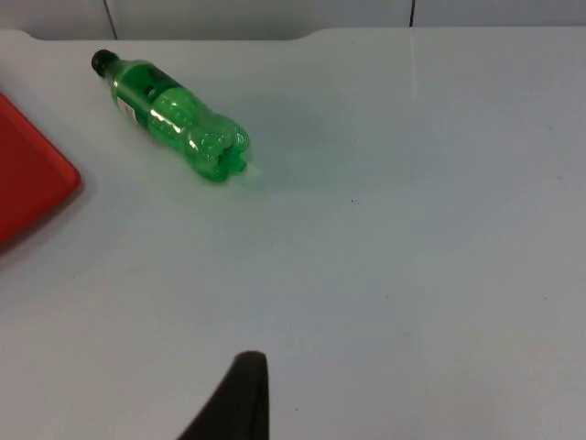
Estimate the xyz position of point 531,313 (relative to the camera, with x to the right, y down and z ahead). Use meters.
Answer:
(0.189, 0.061, 0.445)

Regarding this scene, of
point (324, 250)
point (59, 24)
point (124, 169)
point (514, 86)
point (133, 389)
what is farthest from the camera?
point (59, 24)

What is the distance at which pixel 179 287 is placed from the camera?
0.477m

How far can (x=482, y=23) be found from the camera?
728 mm

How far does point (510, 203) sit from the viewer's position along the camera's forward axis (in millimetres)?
520

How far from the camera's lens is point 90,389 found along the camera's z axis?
1.381 feet

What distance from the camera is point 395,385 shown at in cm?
41.1

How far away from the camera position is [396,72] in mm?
661

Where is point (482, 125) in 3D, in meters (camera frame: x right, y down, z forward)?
(0.201, -0.117, 0.593)

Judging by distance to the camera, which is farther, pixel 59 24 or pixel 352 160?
pixel 59 24

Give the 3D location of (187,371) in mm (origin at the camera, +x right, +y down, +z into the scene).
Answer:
(-80, 103, 426)

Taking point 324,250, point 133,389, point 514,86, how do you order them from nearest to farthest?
1. point 133,389
2. point 324,250
3. point 514,86

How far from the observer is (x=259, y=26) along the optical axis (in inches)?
29.27

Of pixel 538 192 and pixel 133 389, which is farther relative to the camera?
pixel 538 192

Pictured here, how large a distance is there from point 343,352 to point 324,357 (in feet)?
0.050

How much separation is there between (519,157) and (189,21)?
456 millimetres

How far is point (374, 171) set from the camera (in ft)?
1.823

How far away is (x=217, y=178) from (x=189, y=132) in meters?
0.050

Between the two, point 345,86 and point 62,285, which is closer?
point 62,285

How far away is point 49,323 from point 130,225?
4.46 inches

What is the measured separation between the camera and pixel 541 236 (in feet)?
1.619

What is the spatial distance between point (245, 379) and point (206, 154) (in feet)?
1.447

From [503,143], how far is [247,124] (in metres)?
0.268
